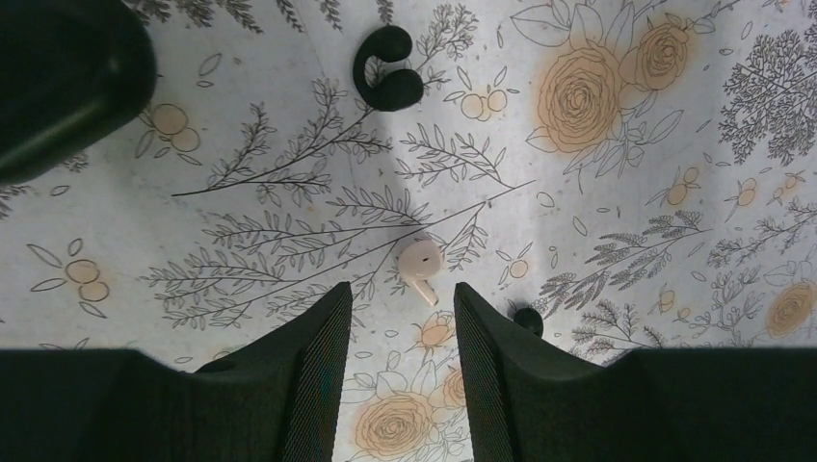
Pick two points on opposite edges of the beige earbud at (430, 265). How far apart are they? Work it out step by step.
Real size ~ 1.8 cm
Opposite edges: (412, 285), (441, 255)
Apparent size = sqrt((441 - 412)**2 + (285 - 255)**2) = 42 px
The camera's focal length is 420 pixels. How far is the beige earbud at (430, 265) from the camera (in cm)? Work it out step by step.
Depth = focal length * real size / apparent size = 420 * 1.8 / 42 = 18.0 cm
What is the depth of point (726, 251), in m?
0.227
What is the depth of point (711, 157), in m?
0.200
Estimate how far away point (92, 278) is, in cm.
14.2
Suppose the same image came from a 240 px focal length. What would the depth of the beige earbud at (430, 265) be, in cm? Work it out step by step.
Depth = focal length * real size / apparent size = 240 * 1.8 / 42 = 10.3 cm
